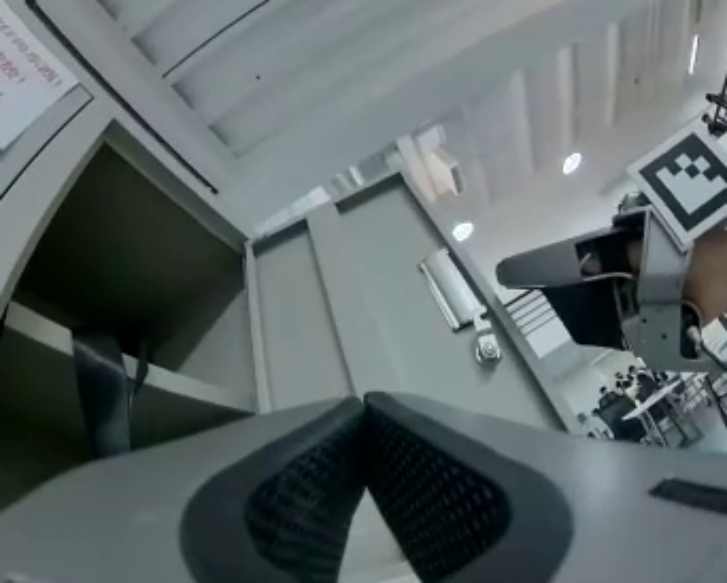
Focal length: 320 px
(1) Give the depth of the spot at [283, 226] relative to the camera. Use centimeters.
Solution: 43.9 centimeters.
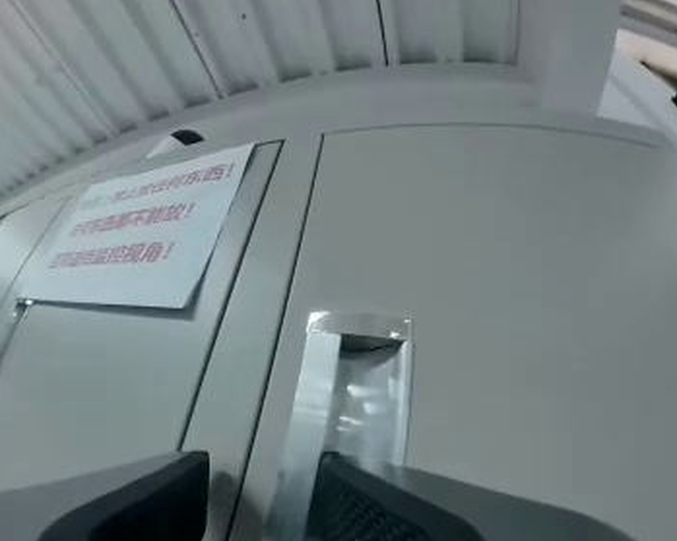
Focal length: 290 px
(2) Give the depth of the spot at [63, 152] relative to the camera. Use centimeters.
Solution: 132.3 centimeters.
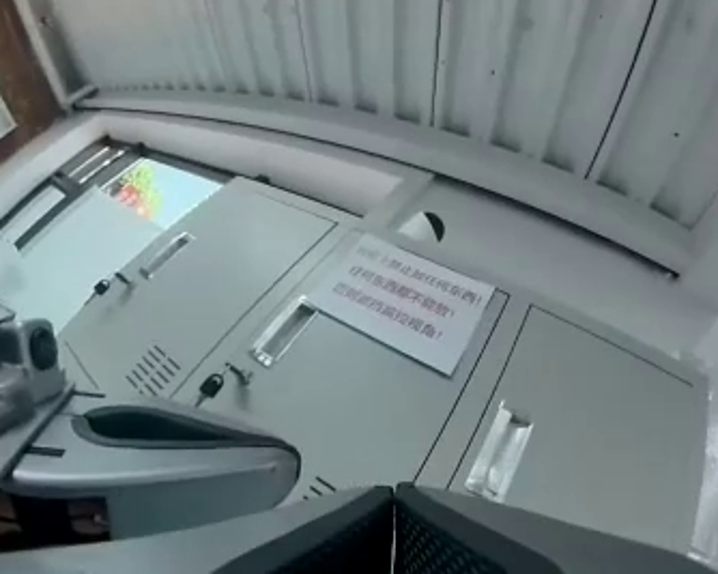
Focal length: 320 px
(3) Give the depth of the spot at [239, 74] relative to the camera. Use centimeters.
Solution: 185.1 centimeters.
